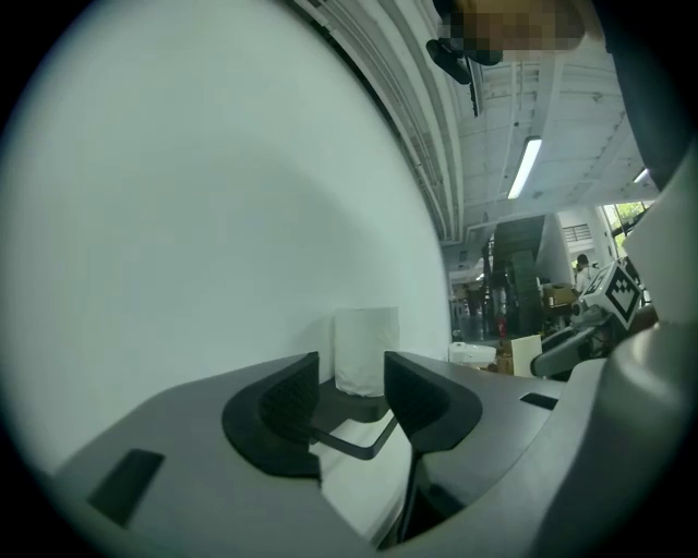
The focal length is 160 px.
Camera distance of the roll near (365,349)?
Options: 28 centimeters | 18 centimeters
18 centimeters

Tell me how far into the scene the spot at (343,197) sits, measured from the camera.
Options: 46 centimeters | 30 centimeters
30 centimeters

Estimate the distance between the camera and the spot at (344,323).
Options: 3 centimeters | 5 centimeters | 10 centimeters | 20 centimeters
20 centimeters

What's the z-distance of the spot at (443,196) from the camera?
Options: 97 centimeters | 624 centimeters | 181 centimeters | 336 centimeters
181 centimeters

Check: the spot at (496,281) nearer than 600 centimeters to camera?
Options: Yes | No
Yes

